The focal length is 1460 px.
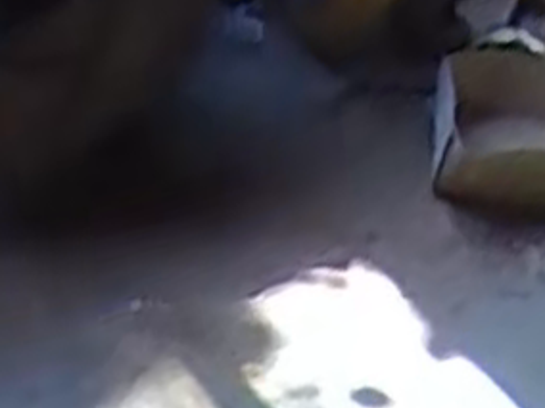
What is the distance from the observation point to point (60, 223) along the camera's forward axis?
4.200 ft

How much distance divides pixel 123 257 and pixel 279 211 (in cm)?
14.5

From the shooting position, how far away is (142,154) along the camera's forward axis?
1.30 metres

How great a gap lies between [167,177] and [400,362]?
0.30 metres

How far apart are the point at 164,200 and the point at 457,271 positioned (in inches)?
10.58

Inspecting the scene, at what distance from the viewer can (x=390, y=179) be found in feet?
4.36

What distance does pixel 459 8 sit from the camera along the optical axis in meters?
1.49

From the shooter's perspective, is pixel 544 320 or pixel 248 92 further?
pixel 248 92

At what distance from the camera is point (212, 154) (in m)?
1.32

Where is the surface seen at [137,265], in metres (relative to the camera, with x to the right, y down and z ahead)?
(-0.116, 0.053, 1.263)

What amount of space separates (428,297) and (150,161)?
282mm

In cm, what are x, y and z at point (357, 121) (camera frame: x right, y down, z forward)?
(8.2, -7.9, 139.1)

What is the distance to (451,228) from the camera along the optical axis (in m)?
1.29

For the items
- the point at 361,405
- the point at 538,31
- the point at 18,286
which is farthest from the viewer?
the point at 538,31

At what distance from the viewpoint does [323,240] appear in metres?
1.26

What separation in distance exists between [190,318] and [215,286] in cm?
4.4

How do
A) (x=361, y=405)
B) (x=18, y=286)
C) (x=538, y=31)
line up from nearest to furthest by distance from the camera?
(x=361, y=405) < (x=18, y=286) < (x=538, y=31)

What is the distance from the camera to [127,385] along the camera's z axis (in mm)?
1151

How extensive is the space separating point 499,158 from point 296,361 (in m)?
0.30

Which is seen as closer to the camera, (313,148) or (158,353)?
(158,353)

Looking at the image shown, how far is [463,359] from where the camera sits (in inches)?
44.78

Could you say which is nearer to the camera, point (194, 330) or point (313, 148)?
point (194, 330)

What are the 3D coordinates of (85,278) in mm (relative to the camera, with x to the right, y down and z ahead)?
(-159, 64, 1255)
